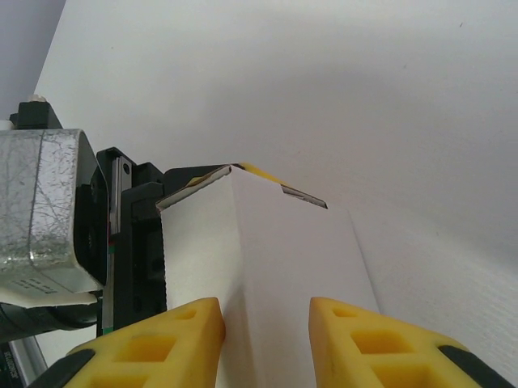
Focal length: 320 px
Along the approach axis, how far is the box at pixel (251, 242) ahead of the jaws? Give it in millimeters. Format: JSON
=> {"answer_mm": 16}
